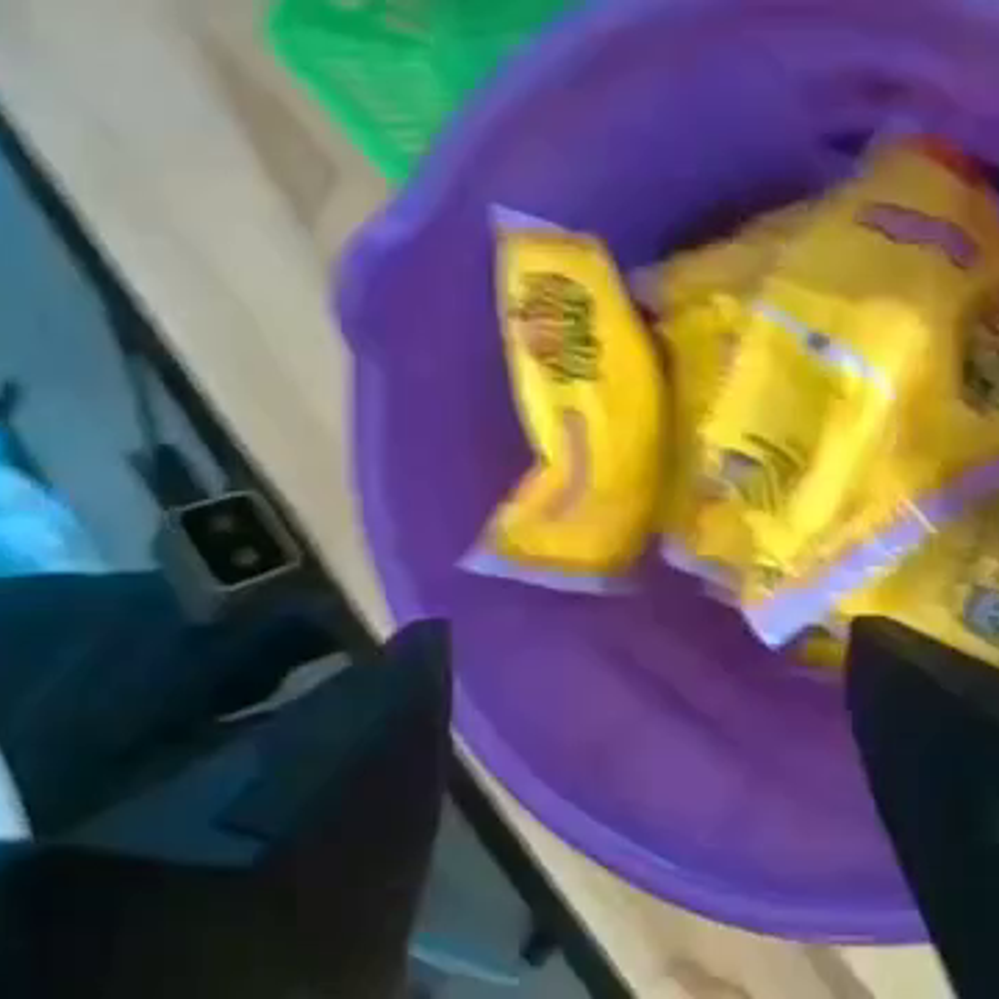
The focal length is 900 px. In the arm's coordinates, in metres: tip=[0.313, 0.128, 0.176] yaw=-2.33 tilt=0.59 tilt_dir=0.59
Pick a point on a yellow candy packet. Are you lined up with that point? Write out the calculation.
Yellow candy packet: pixel (567, 536)
Where the gripper would land: (838, 534)
Offset right in the picture ≈ -0.056 m
Offset up in the picture ≈ -0.008 m
Picture right, in the arm's axes = (cos(yaw), sin(yaw)) = (cos(-2.33), sin(-2.33)) = (-0.688, -0.725)
Picture up, in the arm's axes = (-sin(yaw), cos(yaw)) = (0.725, -0.688)
Move = offset right × picture right + offset up × picture up = -0.056 × (-0.688, -0.725) + (-0.008) × (0.725, -0.688) = (0.033, 0.046) m
New position = tip + move = (0.313, 0.128) + (0.033, 0.046) = (0.346, 0.174) m
Length of the move = √(0.033² + 0.046²) = 0.057 m
Lined up (within 0.02 m)? 0.057 ≥ 0.02, so no
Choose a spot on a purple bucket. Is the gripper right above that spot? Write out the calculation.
Purple bucket: pixel (684, 109)
Where the gripper would land: (838, 534)
Offset right in the picture ≈ -0.032 m
Offset up in the picture ≈ 0.074 m
Picture right, in the arm's axes = (cos(yaw), sin(yaw)) = (cos(-2.33), sin(-2.33)) = (-0.688, -0.725)
Picture up, in the arm's axes = (-sin(yaw), cos(yaw)) = (0.725, -0.688)
Move = offset right × picture right + offset up × picture up = -0.032 × (-0.688, -0.725) + 0.074 × (0.725, -0.688) = (0.076, -0.028) m
New position = tip + move = (0.313, 0.128) + (0.076, -0.028) = (0.389, 0.100) m
Length of the move = √(0.076² + (-0.028)²) = 0.081 m
Lined up (within 0.02 m)? 0.081 ≥ 0.02, so no
